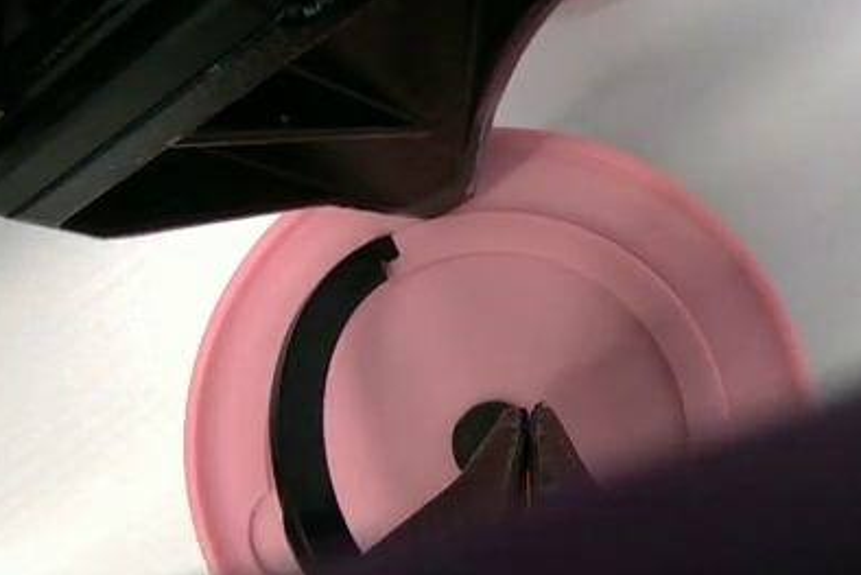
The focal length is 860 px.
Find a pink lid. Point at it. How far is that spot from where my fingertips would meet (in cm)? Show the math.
Where the fingertips would meet: at (524, 421), depth ~ 14.9 cm
Pink lid: at (582, 287), depth ~ 16.4 cm
Forward = object depth - fingertip depth = 16.4 - 14.9 = 1.5 cm
Right of the fingertips ~ 1.1 cm
Down from the fingertips ~ -2.3 cm
Distance = sqrt(forward**2 + right**2 + down**2) = sqrt(1.5**2 + 1.1**2 + (-2.3)**2) = 3.0 cm
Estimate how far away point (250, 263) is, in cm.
16.7
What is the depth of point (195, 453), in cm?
16.5
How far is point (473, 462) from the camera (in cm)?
11.5
